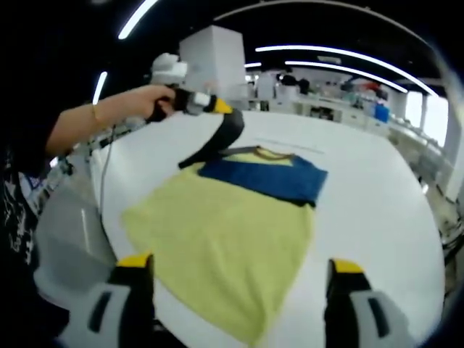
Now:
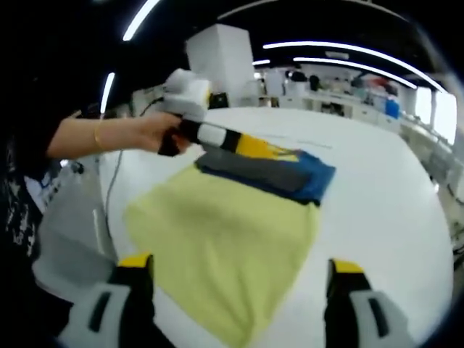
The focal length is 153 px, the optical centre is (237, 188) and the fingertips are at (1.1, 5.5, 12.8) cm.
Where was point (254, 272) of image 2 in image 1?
[258, 269]
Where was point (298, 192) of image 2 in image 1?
[293, 194]
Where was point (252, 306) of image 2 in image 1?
[261, 300]
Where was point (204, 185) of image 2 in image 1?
[201, 188]
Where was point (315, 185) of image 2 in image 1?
[310, 188]
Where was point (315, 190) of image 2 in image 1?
[309, 192]
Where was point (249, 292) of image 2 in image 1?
[255, 288]
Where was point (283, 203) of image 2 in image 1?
[280, 205]
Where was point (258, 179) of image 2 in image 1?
[254, 182]
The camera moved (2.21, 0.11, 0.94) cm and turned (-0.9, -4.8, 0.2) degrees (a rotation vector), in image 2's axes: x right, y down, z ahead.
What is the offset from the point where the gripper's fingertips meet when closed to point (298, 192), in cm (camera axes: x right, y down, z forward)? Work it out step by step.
Same point in image 1: (293, 194)
Lens distortion: small
Corrected for the turn = (293, 194) rotated by (0.9, 4.8, -0.2) degrees = (308, 192)
Parallax in x = 308 − 298 = 10 px
Pixels from centre = 308 − 237 = 71 px
Depth = (focal length × move right − pixels from centre × move ahead) ÷ parallax = (153 × 2.21 − 71 × 0.94) ÷ 10 = (338.13 − 66.74) ÷ 10 = 271.39 ÷ 10 = 27.1 cm
Right of the camera ≈ 11.5 cm
Down from the camera ≈ 0.7 cm
From the fingertips = (right, down, depth) − fingertips = (11.5, 0.7, 27.1) − (1.1, 5.5, 12.8) = (10.4, -4.8, 14.3) cm
Between the fingers? no
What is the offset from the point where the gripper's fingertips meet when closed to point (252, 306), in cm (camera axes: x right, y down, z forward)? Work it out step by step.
Same point in image 1: (261, 300)
Lens distortion: too large to triangulate
Depth by eye ≈ 13.4 cm
Right of the camera ≈ 1.7 cm
Down from the camera ≈ 13.2 cm
From the fingertips = (right, down, depth) − fingertips = (1.7, 13.2, 13.4) − (1.1, 5.5, 12.8) = (0.6, 7.7, 0.6) cm
Between the fingers? no
